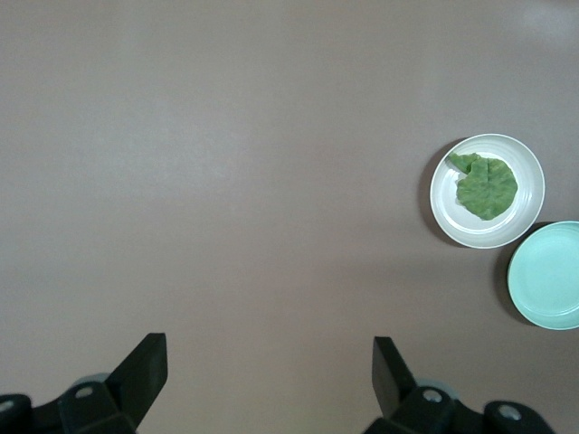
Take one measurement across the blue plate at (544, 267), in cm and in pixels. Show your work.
Real span ≈ 18.3 cm
Edge pixels: (543, 227), (543, 326)
Apparent span = 326 - 227 = 99 px
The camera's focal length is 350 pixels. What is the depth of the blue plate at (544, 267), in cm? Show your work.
Depth = focal length · real span / apparent span = 350 · 18.3 / 99 = 64.7 cm
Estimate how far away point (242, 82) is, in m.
0.602
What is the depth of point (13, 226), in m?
0.629
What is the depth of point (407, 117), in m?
0.609
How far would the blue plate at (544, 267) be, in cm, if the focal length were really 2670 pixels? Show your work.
Depth = focal length · real span / apparent span = 2670 · 18.3 / 99 = 493.5 cm
